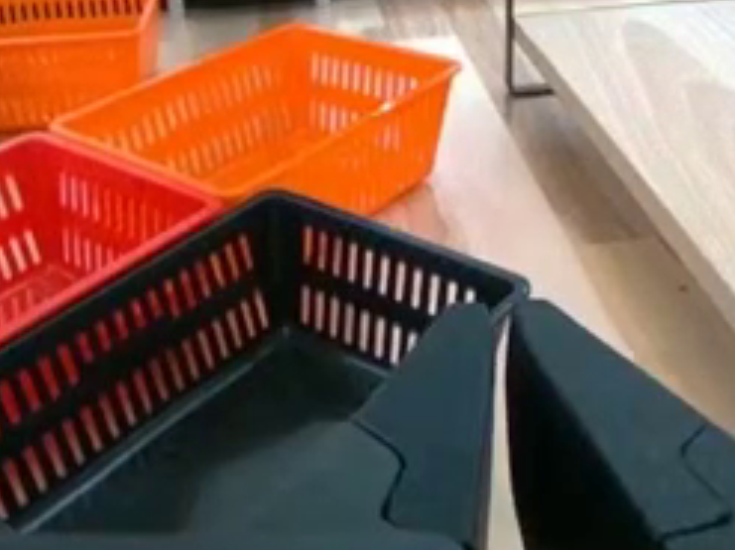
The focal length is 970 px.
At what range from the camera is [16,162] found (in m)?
0.404

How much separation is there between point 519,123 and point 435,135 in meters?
0.072

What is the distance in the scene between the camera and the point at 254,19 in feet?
2.350

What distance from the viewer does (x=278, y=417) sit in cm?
34.3

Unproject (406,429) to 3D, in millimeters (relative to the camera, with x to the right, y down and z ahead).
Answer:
(3, 11, 74)

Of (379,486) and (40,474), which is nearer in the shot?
(379,486)

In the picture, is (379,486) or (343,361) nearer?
(379,486)

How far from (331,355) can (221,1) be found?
0.457 m

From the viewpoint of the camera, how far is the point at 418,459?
6.9 centimetres

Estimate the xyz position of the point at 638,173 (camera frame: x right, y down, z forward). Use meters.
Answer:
(0.108, -0.040, 0.378)

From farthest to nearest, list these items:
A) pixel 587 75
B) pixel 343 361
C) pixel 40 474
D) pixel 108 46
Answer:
1. pixel 108 46
2. pixel 587 75
3. pixel 343 361
4. pixel 40 474

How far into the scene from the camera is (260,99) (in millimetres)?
528

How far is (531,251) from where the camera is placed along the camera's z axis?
42.5 centimetres

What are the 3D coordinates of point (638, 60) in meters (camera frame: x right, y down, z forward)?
(0.138, -0.109, 0.477)

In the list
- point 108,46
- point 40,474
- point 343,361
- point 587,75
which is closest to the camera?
point 40,474

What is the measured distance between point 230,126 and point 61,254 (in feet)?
0.419

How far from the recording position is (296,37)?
530 mm

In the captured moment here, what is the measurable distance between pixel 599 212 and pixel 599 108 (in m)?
0.050

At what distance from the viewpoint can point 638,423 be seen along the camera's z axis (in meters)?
0.075

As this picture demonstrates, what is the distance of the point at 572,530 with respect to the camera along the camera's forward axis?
0.261ft

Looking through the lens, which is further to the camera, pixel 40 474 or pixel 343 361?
pixel 343 361

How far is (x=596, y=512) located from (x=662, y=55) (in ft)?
1.471

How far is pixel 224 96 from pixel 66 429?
0.243 m
